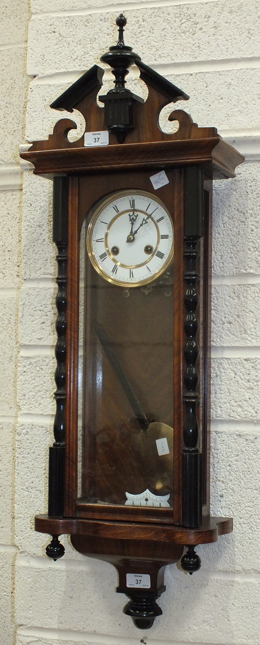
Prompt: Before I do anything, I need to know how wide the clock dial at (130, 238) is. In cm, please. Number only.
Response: 14.8

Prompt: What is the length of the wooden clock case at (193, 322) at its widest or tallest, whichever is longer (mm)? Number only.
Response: 925

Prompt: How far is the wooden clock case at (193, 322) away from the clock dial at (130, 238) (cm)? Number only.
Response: 16.9

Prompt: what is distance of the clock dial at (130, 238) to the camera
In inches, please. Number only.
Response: 61.2

